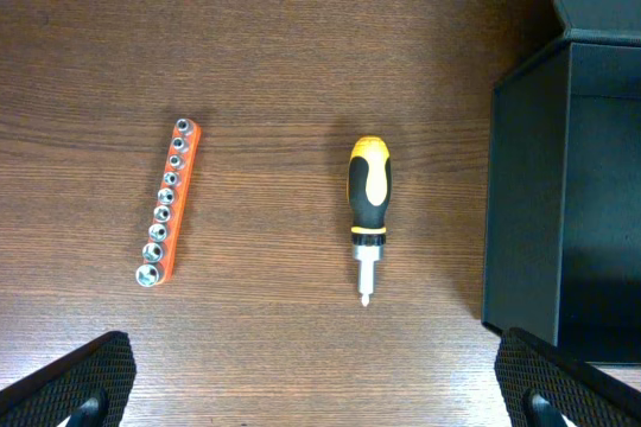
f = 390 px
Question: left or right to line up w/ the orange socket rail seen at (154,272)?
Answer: left

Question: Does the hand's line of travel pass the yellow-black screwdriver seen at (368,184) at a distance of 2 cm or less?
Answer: no

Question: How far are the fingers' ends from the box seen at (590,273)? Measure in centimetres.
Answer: around 28 cm

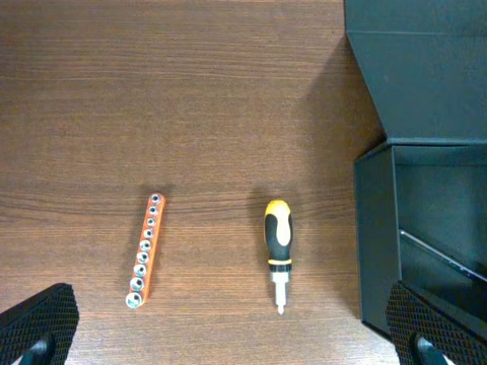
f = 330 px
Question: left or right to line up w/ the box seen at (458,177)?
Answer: right

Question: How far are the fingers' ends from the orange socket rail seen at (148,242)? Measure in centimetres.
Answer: around 27 cm

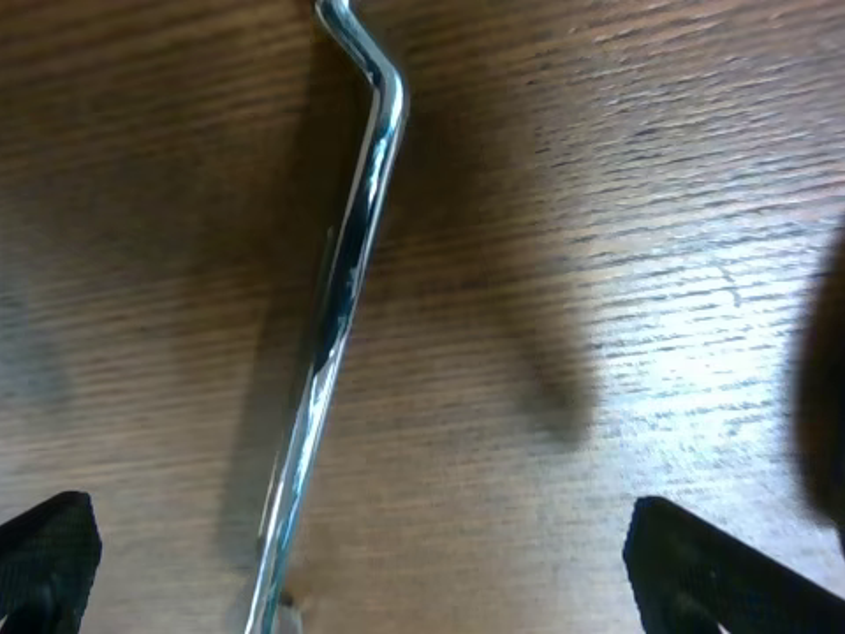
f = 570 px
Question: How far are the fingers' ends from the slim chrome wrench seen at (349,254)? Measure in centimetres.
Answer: around 4 cm

